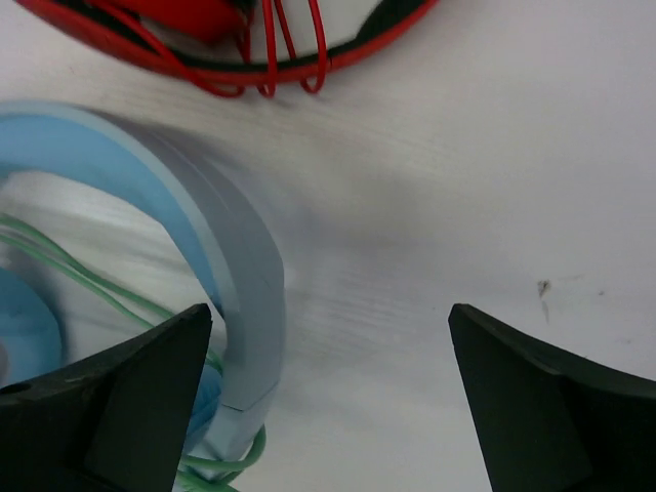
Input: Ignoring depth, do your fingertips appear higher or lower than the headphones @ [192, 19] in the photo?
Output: lower
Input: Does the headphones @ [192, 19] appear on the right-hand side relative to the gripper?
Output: nope
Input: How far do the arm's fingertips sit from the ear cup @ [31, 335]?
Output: 168 mm
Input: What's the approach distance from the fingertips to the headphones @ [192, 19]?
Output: 59 mm
